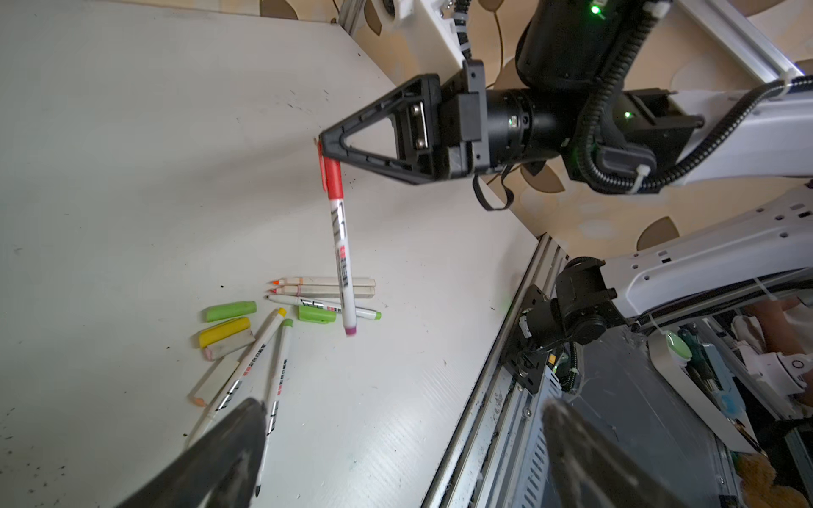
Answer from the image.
Q1. Determine the left-right offset of the whitish cap seen at x=231, y=346 from the fingertips.
[a] right by 157 mm [b] left by 157 mm
A1. b

Q2. What planar nudge makes the fingers point straight at the red pen seen at x=342, y=246?
[a] left by 42 mm, up by 3 mm [b] right by 42 mm, up by 3 mm
A2. a

Q3. Looking down the gripper's axis, how far ahead of the tips is the red pen seen at x=342, y=246?
[a] 74 mm [b] 119 mm [c] 45 mm [d] 193 mm
A3. b

Q4. Given the gripper's current pointing direction, how far ahead of the fingertips is the whitish cap seen at x=231, y=346?
[a] 203 mm [b] 137 mm [c] 62 mm [d] 92 mm
A4. b

